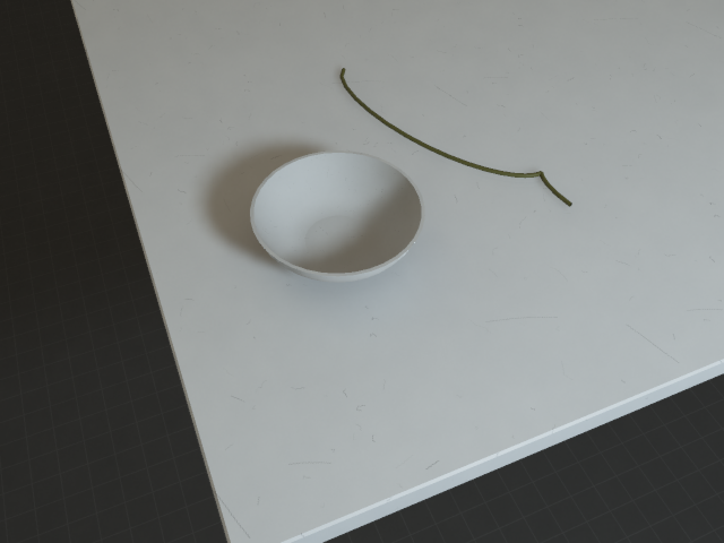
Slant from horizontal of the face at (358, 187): 46 degrees
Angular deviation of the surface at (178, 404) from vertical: 90 degrees
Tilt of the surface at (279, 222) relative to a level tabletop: 43 degrees
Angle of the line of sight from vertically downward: 39 degrees
